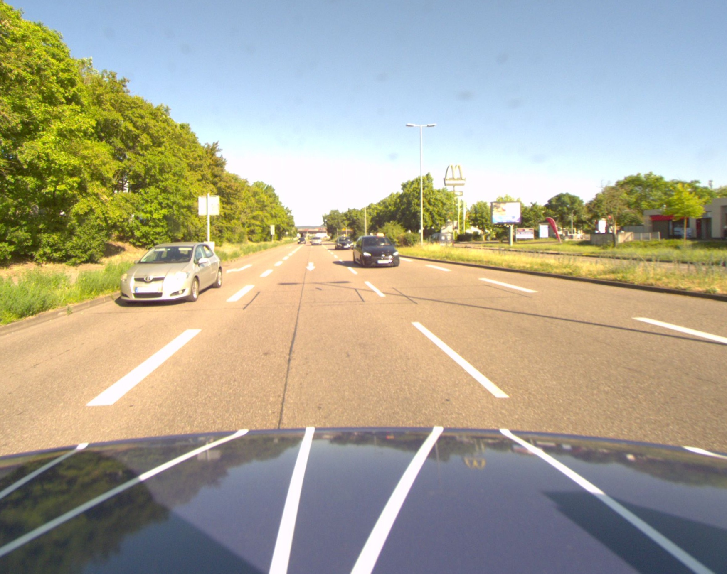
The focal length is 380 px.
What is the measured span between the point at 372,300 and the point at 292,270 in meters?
9.23

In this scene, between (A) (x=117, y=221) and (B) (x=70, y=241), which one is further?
(A) (x=117, y=221)

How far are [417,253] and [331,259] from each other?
570 centimetres

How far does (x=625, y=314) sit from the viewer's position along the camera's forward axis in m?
8.31

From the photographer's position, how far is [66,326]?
7133 millimetres

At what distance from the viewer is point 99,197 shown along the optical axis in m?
14.8

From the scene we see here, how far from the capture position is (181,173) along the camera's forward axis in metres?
23.1

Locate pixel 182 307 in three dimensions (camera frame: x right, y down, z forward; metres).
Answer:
(-4.60, 0.53, 9.12)

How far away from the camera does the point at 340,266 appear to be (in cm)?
2019

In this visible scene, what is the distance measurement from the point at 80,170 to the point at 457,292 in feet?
49.1

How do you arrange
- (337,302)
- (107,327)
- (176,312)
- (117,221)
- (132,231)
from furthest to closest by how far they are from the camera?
(132,231) → (117,221) → (337,302) → (176,312) → (107,327)

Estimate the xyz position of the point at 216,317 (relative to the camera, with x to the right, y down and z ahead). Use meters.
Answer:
(-3.20, 0.65, 7.92)

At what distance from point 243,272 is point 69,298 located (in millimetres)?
9390

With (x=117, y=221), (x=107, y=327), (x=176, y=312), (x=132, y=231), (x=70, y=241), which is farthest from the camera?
(x=132, y=231)

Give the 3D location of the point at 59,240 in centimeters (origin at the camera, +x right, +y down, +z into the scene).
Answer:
(-1197, -173, 1323)

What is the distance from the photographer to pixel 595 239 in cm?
4590

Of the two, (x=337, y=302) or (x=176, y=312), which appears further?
(x=337, y=302)

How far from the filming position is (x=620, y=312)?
8.54m

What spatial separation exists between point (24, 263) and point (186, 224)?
16.6 m

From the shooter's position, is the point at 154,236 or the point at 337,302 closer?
the point at 337,302

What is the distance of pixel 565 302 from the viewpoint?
9757mm

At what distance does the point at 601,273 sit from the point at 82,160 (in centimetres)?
1962

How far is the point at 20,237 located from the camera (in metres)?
11.0
